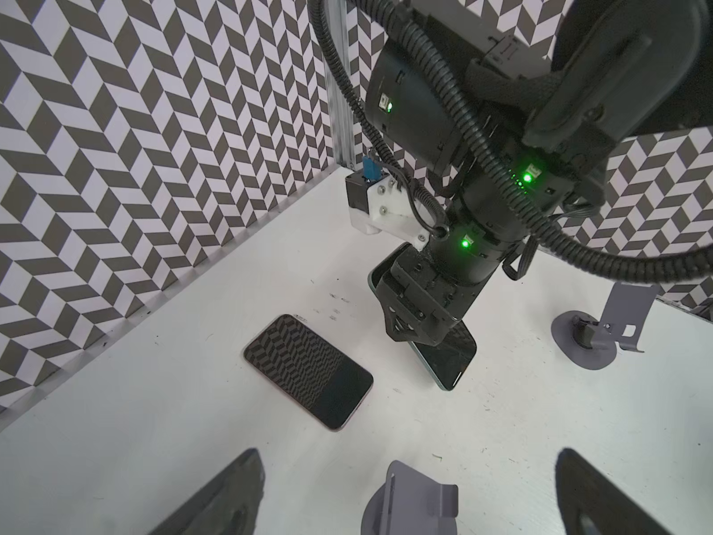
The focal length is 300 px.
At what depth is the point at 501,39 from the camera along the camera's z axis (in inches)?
5.89

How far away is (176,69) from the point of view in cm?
38.6

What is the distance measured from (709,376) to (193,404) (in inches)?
24.94

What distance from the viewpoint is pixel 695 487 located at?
0.24 meters

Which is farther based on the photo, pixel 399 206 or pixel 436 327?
pixel 399 206

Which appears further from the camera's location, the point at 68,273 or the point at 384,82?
the point at 68,273

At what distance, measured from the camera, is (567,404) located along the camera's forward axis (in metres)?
0.31

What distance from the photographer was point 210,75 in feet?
1.36

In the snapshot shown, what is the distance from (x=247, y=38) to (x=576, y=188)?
44.7 cm

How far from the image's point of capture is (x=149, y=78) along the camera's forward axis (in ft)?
1.21

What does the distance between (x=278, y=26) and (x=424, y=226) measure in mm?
399

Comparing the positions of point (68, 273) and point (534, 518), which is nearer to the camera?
point (534, 518)

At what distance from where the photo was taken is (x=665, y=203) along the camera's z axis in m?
0.38

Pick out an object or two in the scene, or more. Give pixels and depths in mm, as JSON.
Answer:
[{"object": "teal-cased phone", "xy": [448, 360], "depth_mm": 306}, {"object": "empty grey stand", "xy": [411, 498], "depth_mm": 192}]

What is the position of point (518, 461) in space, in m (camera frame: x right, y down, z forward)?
(0.169, 0.189, 0.277)

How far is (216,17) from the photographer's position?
1.307ft

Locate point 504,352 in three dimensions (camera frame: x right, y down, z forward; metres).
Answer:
(0.192, 0.102, 0.355)

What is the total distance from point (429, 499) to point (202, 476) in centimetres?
21.9
